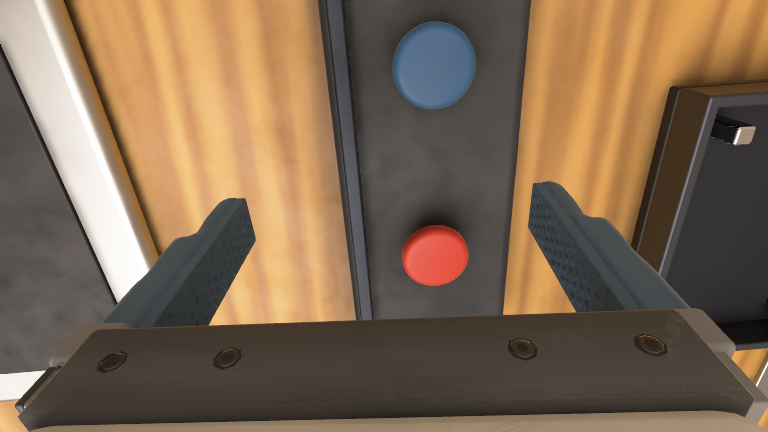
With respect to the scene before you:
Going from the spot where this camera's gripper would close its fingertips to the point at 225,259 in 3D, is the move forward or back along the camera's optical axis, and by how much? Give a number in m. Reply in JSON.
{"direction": "back", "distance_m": 0.023}

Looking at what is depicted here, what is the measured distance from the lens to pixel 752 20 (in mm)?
265

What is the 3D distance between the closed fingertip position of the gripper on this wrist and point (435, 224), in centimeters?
12.8

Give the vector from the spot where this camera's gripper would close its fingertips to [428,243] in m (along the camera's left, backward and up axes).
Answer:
(-0.027, -0.099, -0.019)

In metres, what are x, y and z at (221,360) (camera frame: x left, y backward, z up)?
(0.028, -0.070, -0.025)

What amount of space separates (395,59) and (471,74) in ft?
0.135

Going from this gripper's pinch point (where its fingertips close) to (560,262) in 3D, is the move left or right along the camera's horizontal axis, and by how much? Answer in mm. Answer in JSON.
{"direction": "right", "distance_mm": 55}

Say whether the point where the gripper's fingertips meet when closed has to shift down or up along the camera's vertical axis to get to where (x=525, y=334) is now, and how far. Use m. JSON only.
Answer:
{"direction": "down", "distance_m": 0.022}

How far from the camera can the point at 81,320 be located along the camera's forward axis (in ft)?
1.040

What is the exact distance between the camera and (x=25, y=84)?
0.242 m

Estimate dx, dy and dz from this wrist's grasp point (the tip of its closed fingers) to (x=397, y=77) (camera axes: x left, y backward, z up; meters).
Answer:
(-0.005, -0.052, 0.071)

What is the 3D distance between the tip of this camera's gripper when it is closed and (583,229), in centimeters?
7.1

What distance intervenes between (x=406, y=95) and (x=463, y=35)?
0.134ft

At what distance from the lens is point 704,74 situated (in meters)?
0.279

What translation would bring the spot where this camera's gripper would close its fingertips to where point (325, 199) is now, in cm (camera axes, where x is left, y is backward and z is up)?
(4.5, -14.2, 1.1)

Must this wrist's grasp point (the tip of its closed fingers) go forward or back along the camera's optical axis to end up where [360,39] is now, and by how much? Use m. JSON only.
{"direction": "forward", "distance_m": 0.066}

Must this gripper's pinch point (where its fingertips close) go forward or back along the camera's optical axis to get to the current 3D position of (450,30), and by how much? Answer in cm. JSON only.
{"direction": "forward", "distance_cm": 4.3}

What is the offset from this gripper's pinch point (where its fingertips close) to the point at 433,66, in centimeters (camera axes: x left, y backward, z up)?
(-2.4, -5.0, 7.6)

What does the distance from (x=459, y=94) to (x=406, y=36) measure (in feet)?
0.134

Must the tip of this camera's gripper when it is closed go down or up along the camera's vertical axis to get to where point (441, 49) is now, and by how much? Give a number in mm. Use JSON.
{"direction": "up", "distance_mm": 84}
